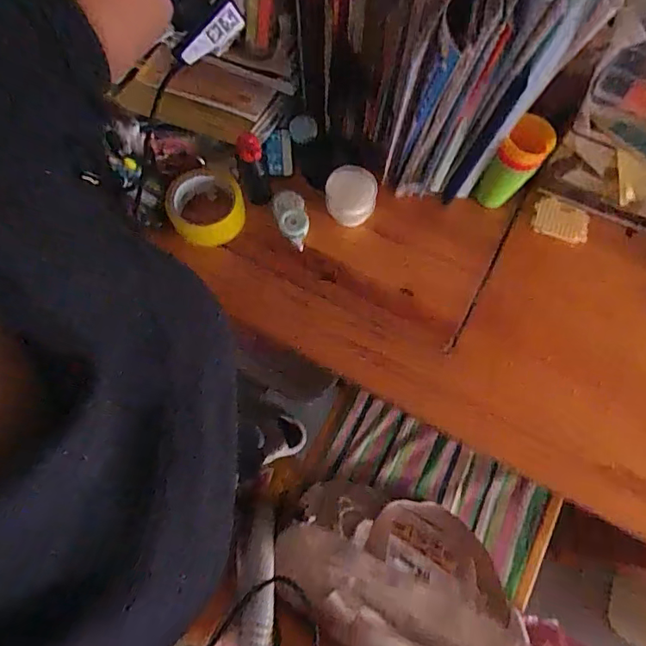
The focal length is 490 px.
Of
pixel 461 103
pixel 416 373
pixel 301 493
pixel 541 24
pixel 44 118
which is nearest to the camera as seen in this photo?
pixel 44 118

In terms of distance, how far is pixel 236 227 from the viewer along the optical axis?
25.54 inches

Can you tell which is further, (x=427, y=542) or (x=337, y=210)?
(x=427, y=542)

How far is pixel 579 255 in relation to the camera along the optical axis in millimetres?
666

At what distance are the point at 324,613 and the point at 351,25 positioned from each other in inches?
24.90

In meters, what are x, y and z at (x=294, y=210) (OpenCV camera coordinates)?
(-0.039, -0.152, 0.661)

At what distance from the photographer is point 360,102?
0.650 meters

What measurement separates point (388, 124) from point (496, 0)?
236 mm

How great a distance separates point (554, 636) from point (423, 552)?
0.691ft

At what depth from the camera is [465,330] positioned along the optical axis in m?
0.630

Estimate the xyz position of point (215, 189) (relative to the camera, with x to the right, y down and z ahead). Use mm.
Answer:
(-148, -185, 675)

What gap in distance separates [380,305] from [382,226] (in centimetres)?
11.6

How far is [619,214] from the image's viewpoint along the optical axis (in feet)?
2.155

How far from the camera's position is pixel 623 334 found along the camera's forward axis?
643mm

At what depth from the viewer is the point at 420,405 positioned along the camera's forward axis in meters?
0.618

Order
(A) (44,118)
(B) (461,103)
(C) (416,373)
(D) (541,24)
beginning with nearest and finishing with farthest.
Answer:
(A) (44,118) < (D) (541,24) < (B) (461,103) < (C) (416,373)

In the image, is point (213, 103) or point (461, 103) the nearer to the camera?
point (461, 103)

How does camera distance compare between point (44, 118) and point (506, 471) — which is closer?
point (44, 118)

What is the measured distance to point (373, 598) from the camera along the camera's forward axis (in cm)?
54.8

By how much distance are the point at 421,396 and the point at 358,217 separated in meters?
0.247

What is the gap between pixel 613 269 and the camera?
0.660 m

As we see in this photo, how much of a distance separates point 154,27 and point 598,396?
2.060 ft

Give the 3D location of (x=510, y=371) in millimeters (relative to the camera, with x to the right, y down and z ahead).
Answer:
(238, 62, 618)
